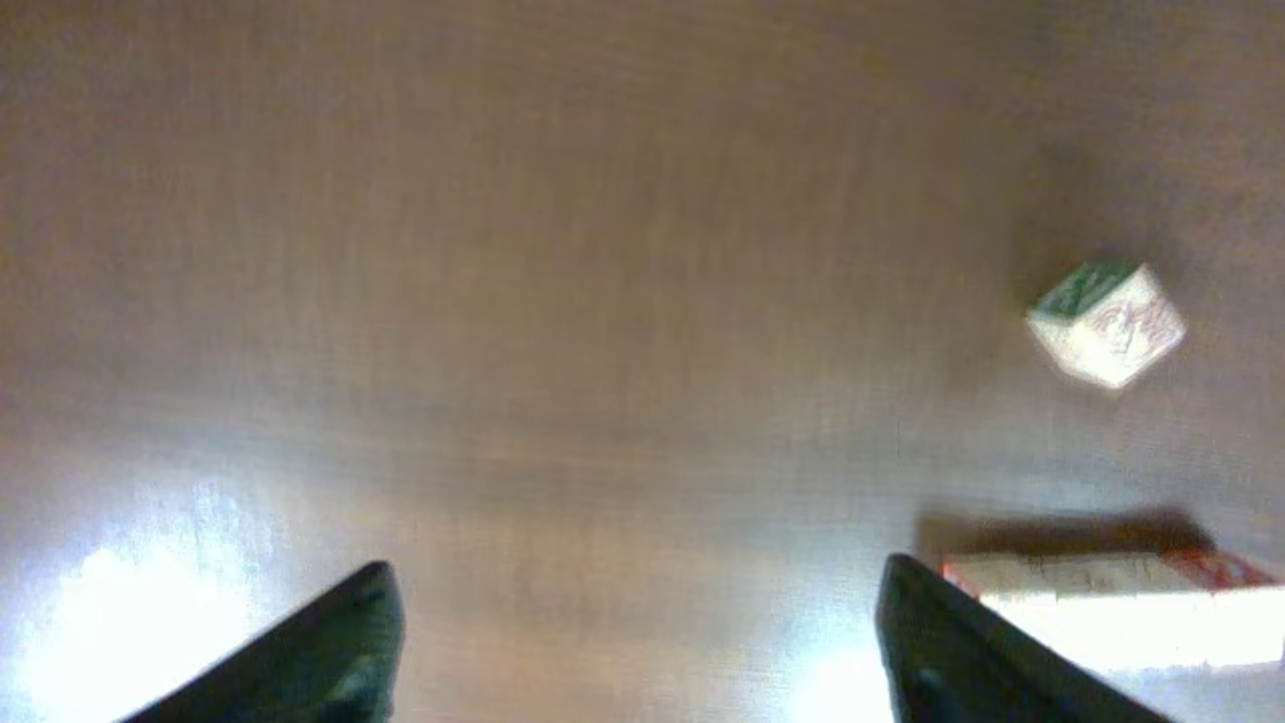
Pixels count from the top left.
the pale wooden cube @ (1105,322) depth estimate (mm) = 221
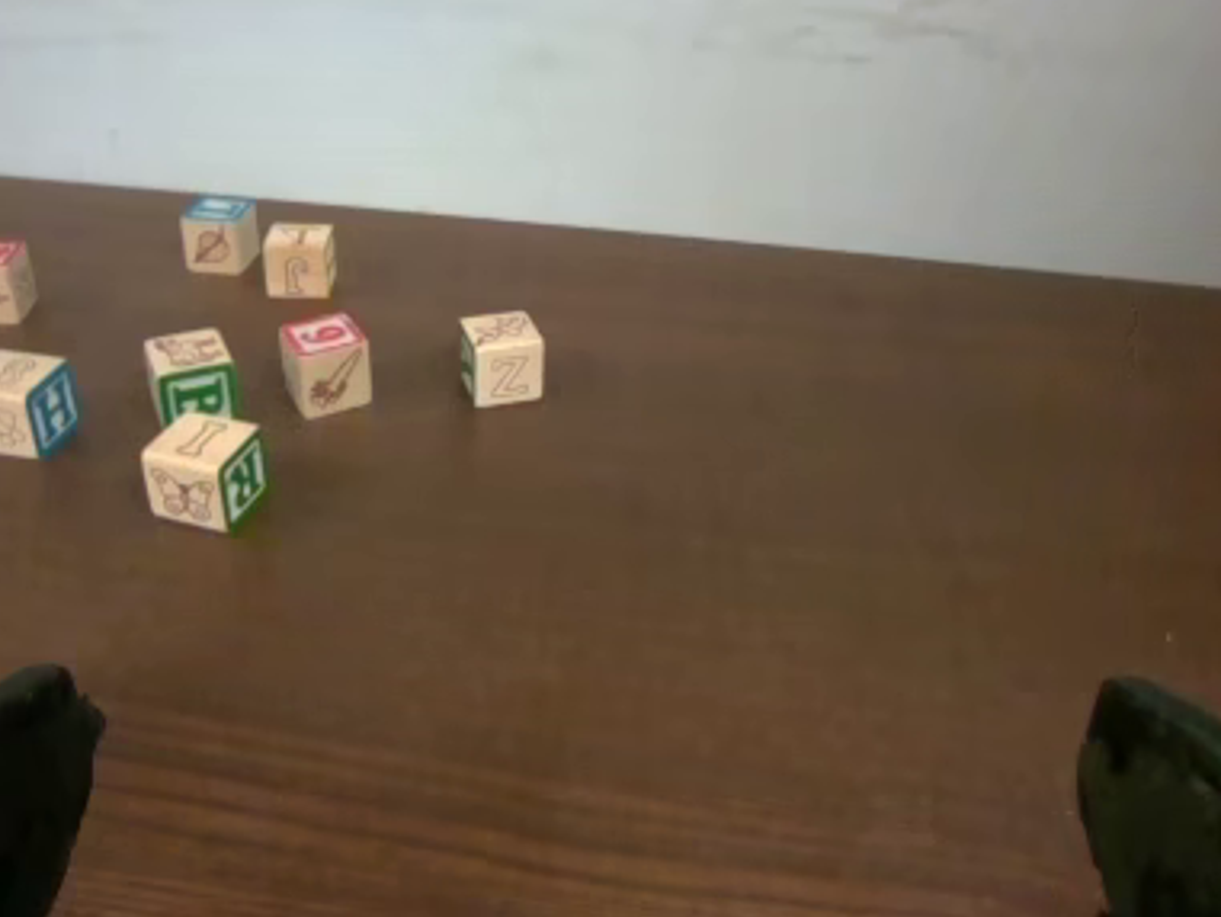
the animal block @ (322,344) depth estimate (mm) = 432
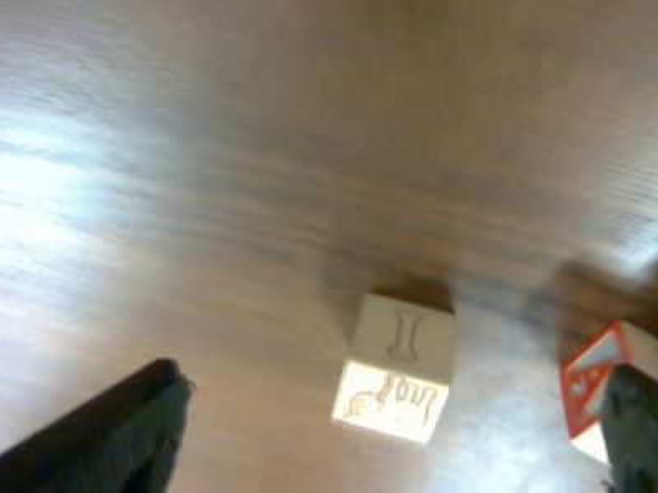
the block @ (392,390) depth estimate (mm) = 154
